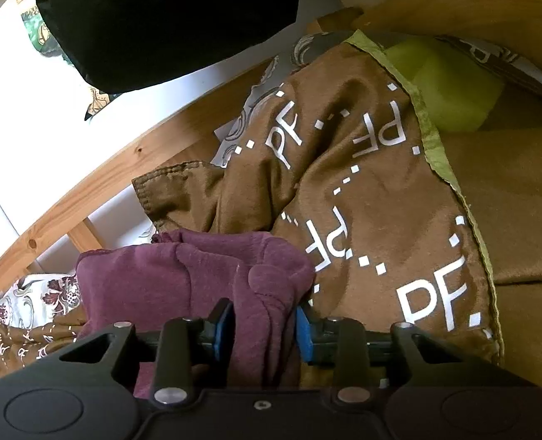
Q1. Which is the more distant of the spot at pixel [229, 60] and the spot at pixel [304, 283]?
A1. The spot at pixel [229, 60].

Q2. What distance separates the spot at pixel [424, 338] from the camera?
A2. I'd estimate 7.5 cm.

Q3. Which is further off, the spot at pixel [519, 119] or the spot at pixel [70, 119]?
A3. The spot at pixel [70, 119] is further.

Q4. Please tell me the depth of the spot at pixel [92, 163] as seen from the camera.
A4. 48.0 cm or so.

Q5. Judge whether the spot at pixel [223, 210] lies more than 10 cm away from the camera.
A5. yes

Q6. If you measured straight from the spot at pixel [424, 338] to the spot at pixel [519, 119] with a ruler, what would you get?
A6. Around 14.5 cm, point to point.

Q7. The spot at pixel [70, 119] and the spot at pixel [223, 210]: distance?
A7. approx 44.8 cm

